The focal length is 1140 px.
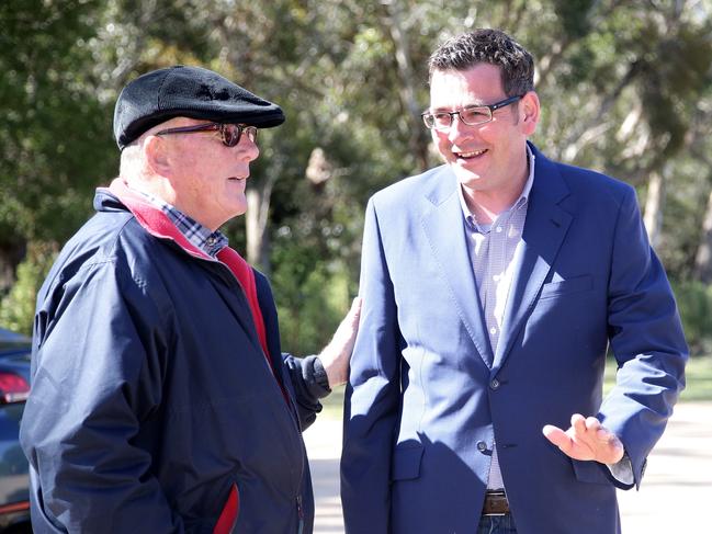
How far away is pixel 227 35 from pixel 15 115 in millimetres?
7757

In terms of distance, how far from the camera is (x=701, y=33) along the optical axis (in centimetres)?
2430

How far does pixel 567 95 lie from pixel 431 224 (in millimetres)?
22952

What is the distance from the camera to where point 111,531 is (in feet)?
8.34

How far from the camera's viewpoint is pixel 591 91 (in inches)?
1056

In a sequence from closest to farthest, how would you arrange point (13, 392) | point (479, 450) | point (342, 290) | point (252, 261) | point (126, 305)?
point (126, 305) < point (479, 450) < point (13, 392) < point (342, 290) < point (252, 261)

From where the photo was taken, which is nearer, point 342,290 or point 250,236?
point 342,290

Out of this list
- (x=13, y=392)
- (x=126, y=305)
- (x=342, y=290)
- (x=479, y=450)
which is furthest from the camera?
(x=342, y=290)

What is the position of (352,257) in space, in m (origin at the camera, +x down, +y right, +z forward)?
(-0.22, -0.07, 24.86)

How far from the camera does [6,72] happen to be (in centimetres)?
1485

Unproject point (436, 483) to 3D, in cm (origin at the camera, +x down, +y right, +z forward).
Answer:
(62, 23, 326)

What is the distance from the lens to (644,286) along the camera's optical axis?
10.5 feet

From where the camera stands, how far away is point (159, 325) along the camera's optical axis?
2.65 m

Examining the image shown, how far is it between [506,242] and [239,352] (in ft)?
3.15

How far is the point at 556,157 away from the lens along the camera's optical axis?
22141mm

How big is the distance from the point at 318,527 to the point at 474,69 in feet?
14.2

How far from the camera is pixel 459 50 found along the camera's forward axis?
10.8 ft

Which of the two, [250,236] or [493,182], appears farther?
[250,236]

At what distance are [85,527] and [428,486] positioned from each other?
43.2 inches

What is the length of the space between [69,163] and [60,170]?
226mm

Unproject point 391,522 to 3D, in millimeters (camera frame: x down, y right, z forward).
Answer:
(752, 103, 3354)

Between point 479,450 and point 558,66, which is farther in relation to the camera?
point 558,66

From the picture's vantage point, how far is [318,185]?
1013 inches
